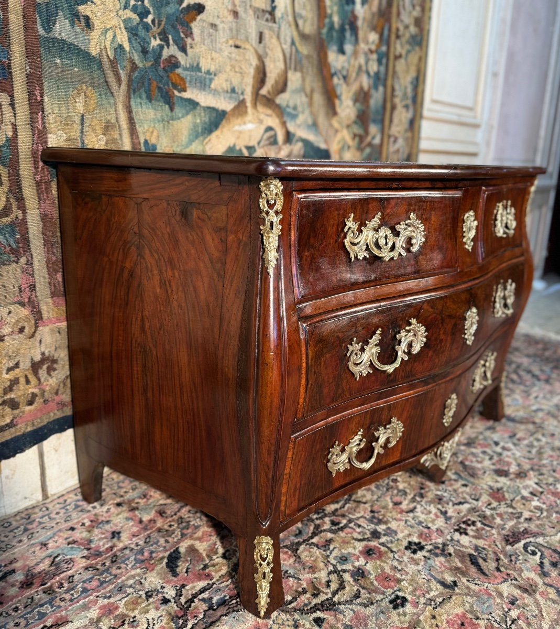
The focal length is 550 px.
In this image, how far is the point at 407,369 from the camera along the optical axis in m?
1.38

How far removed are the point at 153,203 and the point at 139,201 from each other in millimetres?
49

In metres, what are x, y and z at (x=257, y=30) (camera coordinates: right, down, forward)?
(-0.08, -0.98, 1.89)

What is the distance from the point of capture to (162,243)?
119cm

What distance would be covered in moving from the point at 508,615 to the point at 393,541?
32 cm

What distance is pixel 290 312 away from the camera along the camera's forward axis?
1.05 metres

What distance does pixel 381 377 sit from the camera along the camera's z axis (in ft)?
4.31

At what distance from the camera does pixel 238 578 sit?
1.21 metres

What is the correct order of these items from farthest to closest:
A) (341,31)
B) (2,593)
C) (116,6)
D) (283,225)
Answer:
(341,31) > (116,6) > (2,593) > (283,225)

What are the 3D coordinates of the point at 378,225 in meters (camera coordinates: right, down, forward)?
(0.22, -0.20, 1.22)

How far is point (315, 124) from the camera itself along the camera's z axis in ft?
7.33

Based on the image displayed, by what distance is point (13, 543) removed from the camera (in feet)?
4.54

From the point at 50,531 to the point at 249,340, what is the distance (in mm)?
844

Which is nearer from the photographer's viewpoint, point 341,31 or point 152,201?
point 152,201

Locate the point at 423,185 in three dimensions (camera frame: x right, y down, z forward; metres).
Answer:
(0.34, -0.30, 1.30)

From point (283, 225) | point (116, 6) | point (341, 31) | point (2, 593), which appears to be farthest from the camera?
point (341, 31)

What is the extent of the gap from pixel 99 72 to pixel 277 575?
1320 millimetres

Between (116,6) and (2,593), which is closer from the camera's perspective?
(2,593)

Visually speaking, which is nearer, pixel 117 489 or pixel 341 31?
pixel 117 489

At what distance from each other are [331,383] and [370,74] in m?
1.76

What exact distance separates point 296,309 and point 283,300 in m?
0.05

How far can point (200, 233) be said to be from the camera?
1.11 metres

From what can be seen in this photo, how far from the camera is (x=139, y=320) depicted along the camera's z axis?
1.28 meters
